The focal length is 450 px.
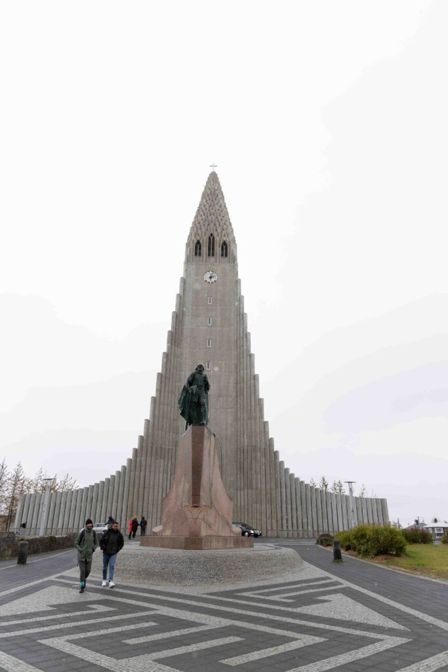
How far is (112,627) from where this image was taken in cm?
595

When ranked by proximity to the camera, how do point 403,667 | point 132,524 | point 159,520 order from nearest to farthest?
point 403,667 < point 132,524 < point 159,520

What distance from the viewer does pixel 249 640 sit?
5406 mm

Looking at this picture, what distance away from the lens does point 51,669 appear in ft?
14.1

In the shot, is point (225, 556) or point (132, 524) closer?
point (225, 556)

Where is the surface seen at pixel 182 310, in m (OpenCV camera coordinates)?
(-4.21, -2.57, 45.53)

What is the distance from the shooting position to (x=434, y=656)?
16.1 feet

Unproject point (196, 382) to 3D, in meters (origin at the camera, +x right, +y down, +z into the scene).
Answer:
(-0.95, 1.59, 15.39)

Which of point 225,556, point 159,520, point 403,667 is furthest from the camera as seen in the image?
point 159,520

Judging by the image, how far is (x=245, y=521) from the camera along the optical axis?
37969 mm

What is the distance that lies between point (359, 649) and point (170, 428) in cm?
3619

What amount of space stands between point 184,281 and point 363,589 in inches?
1551

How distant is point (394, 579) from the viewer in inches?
470

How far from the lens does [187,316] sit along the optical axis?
149 ft

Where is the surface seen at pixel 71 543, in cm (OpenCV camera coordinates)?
(-903, 1227, 2644)

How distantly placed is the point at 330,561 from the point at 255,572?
22.5ft

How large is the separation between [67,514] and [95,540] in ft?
117

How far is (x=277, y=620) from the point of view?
6.48 meters

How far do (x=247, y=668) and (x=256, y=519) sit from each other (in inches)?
1421

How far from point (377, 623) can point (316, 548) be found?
18.6 m

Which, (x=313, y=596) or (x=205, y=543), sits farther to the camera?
(x=205, y=543)

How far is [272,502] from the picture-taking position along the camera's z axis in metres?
38.9
